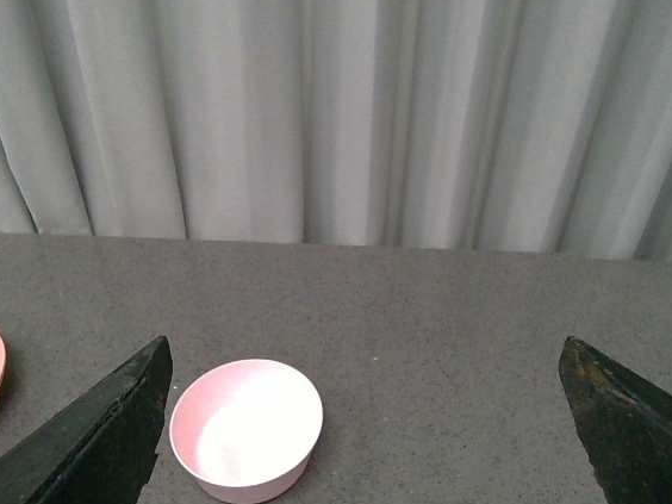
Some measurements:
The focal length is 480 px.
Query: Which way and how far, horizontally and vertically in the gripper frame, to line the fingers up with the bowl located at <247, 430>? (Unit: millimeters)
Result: 71mm to the left, then 286mm down.
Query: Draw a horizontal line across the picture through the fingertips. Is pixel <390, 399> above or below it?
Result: Below.
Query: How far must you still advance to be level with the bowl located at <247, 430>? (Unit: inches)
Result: 8.0in.
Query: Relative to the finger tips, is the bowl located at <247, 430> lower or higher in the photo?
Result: Lower.
